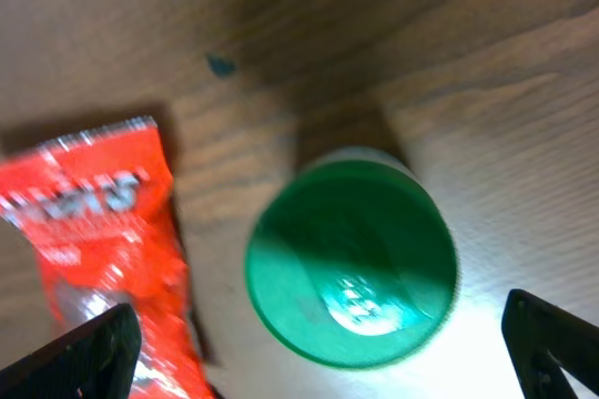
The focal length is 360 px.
1. Relative to the hand, does the green Knorr lid located at 352,256 fall on the left or right?
Right.
2. Relative to the hand, does the packet located at 80,192 fall on the left or right?
Left.
3. how far is the green Knorr lid located at 352,256 in front of gripper along the direction its pointing
(in inches)
0.5 in.
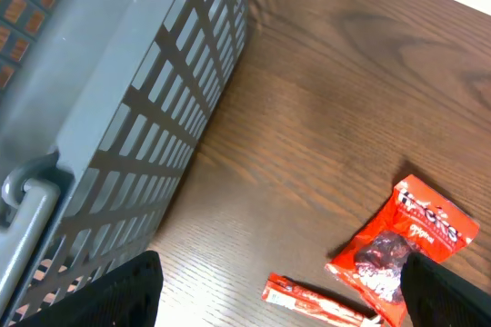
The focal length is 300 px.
4. Relative to the hand, does the red snack bag located at 419,223 fall on the left or right?
Right.
5. Relative to the hand, does the grey plastic basket located at 102,110 fall on the left or right?
Left.
6. how far is the grey plastic basket located at 102,110 in front of gripper along the direction its pointing
(in inches)
1.8 in.
